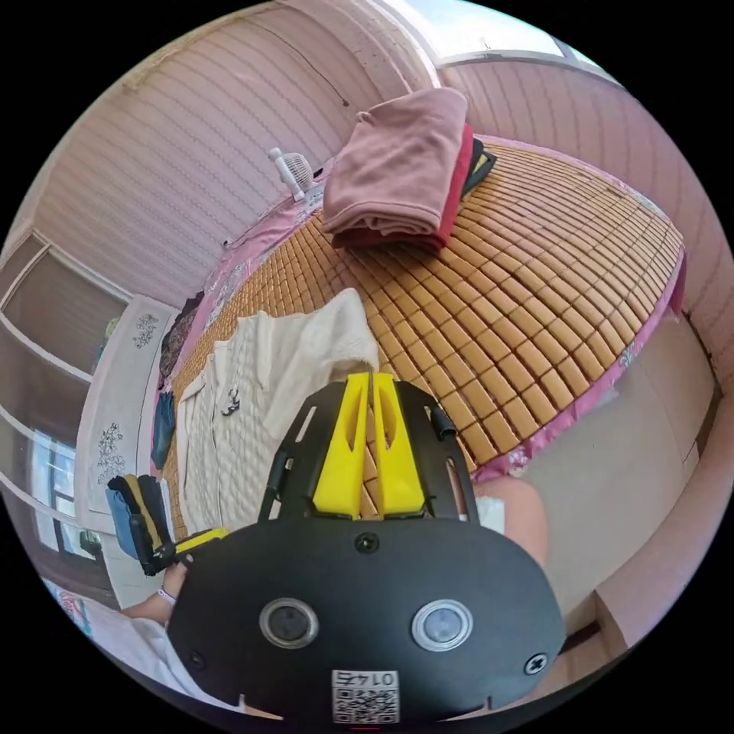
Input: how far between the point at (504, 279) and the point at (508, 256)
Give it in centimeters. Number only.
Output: 4.0
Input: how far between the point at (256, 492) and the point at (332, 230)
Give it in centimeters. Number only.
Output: 43.8
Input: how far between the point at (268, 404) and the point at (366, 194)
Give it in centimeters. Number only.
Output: 35.0
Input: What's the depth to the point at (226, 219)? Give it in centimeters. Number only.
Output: 116.5
